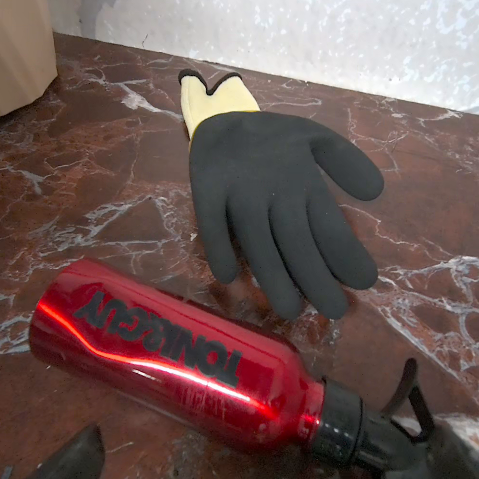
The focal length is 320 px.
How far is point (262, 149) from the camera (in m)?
0.229
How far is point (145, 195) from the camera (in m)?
0.235
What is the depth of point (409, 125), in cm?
33.6
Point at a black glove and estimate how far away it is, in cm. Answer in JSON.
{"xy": [259, 185], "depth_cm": 20.7}
